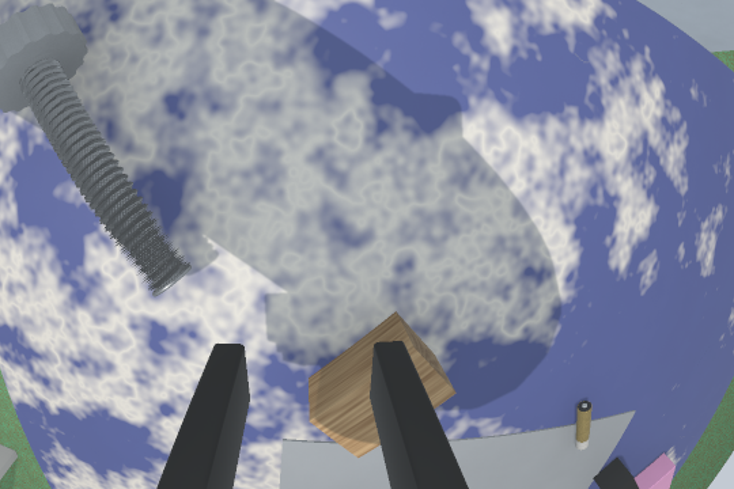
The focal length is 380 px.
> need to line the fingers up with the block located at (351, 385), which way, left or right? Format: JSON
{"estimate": "right"}
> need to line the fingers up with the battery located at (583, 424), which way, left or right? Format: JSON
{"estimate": "right"}
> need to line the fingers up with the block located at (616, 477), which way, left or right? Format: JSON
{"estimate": "right"}
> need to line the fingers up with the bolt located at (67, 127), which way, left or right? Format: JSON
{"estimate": "left"}
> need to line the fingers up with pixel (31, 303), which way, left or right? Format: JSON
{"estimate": "left"}
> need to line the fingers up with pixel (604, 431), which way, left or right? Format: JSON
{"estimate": "right"}
